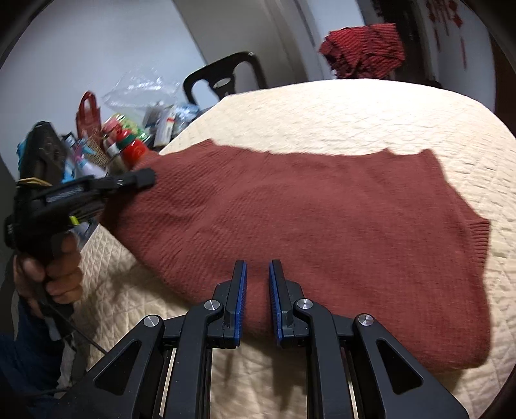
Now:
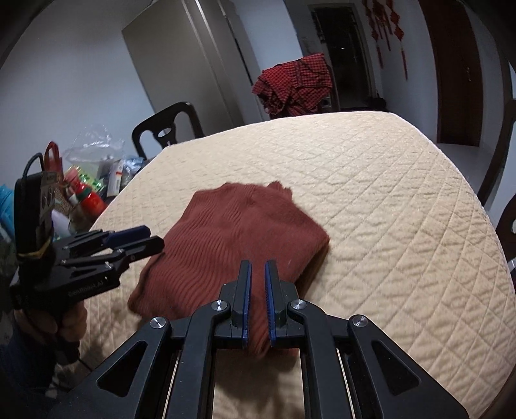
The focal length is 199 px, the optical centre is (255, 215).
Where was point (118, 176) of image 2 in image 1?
[170, 123]
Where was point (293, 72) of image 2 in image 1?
[364, 37]
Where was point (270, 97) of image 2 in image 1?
[338, 59]
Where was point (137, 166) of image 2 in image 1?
[191, 114]
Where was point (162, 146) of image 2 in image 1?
[218, 97]
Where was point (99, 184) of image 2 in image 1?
[144, 134]
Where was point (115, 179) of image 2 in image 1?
[165, 126]
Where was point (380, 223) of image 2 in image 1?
[511, 220]
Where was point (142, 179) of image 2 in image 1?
[202, 126]
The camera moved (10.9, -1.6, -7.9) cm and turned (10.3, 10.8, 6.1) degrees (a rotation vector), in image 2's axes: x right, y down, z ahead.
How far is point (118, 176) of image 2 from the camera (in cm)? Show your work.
Same point in image 1: (170, 123)
Lens distortion: too large to triangulate
Depth by eye: about 59.0 cm
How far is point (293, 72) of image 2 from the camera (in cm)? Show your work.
Same point in image 1: (364, 37)
Lens distortion: too large to triangulate
Depth by eye: about 88.3 cm
